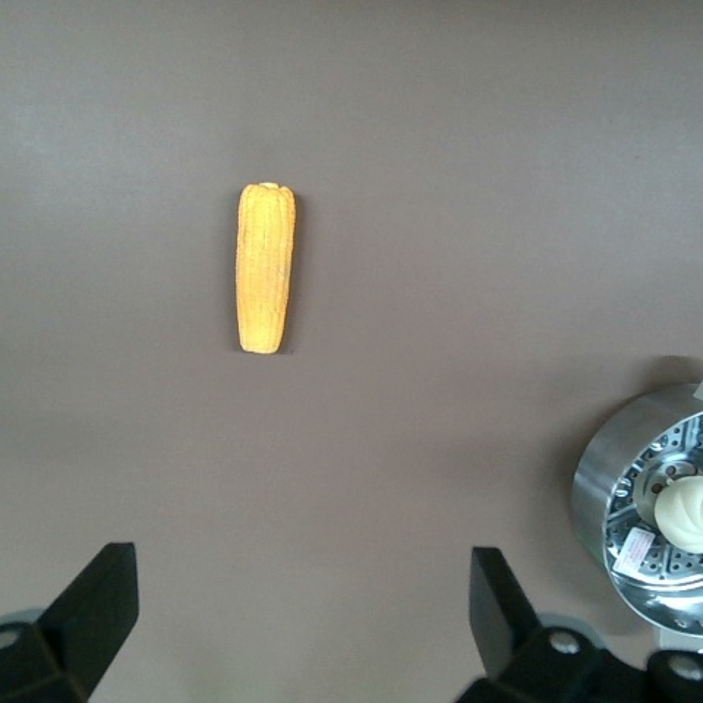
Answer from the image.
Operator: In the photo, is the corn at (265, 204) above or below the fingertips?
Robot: The corn at (265, 204) appears above the fingertips in the photo.
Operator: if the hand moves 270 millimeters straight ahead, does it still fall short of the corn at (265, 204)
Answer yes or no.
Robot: Yes
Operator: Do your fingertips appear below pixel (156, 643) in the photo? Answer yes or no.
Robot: No.
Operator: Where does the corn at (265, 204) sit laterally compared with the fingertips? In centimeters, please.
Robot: That's 5.7 centimeters left.
